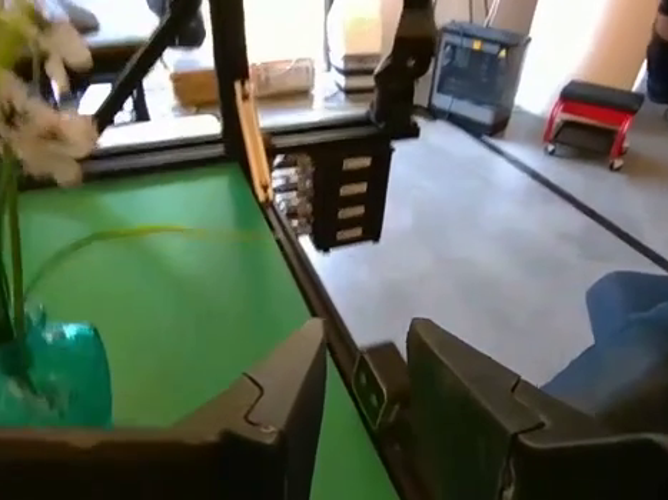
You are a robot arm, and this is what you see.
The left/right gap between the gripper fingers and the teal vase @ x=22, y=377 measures 15.9 cm to the left.
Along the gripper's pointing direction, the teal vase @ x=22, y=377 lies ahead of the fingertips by 9.6 cm.
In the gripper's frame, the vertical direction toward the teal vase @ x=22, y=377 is down.
